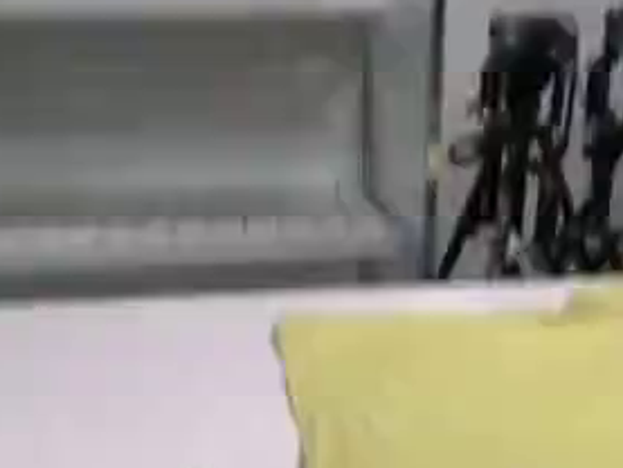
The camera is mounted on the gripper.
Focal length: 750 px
**Distance of the spot at (484,455) from the lens in feet?**
1.3 feet

**What's the depth of the spot at (97,109) in this frame in feet?**
4.7 feet

**Please tell me the depth of the spot at (167,336) as seen from the camera. In feet, please.**
1.9 feet

**What distance is the spot at (583,244) from the camera at in feet?**
4.4 feet

**How much farther than the spot at (477,383) is the spot at (534,133) from the camera in feet?**
2.5 feet

**What's the distance between the spot at (97,109) and the spot at (477,383) in feet?**
3.7 feet

**Range to the spot at (599,120) in feet?**
4.5 feet

